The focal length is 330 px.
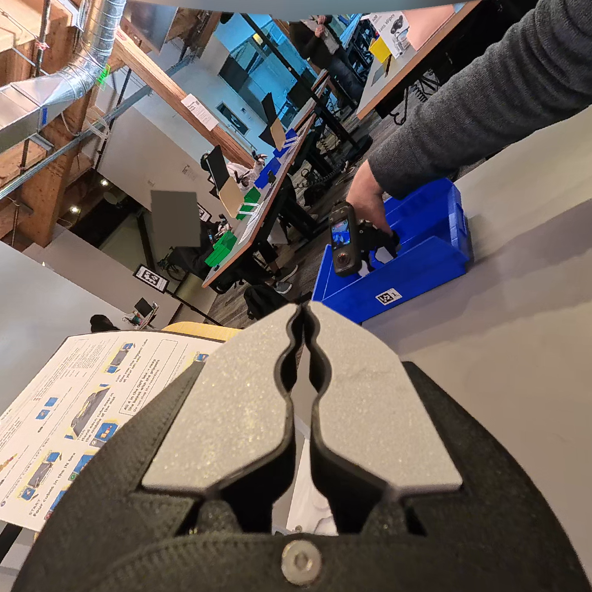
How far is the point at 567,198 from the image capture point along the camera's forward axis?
0.483 m

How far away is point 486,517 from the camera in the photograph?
53 mm

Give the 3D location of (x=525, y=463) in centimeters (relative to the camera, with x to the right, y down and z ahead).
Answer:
(23.3, 17.3, 30.8)

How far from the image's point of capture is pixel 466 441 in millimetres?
67

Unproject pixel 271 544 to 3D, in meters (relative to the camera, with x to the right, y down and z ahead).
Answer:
(-0.004, 0.039, 0.046)

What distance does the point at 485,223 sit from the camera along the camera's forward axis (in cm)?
58.4

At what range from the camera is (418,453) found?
6.5cm

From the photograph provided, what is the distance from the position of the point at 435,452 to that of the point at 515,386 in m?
0.384

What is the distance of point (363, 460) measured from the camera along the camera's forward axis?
0.063 meters

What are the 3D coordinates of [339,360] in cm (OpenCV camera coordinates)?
(1.3, 2.0, 9.3)

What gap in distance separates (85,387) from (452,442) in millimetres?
551

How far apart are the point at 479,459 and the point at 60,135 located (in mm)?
6370

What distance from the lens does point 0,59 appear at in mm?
3896

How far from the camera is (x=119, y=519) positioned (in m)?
0.054

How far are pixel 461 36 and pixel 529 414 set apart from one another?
1676 millimetres

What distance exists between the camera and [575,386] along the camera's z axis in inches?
12.65
